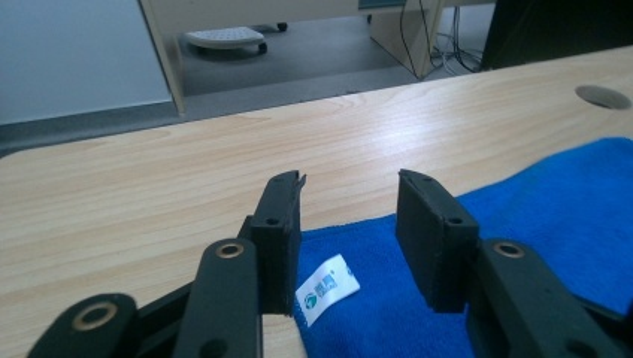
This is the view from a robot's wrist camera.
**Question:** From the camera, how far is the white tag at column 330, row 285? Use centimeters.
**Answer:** 17.0

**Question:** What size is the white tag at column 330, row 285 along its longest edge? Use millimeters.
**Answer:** 32

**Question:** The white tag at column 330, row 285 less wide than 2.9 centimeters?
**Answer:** Yes

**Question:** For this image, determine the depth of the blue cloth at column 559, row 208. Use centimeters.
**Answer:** 21.3

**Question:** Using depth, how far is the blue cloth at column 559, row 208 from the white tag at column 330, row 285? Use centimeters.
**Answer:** 16.4

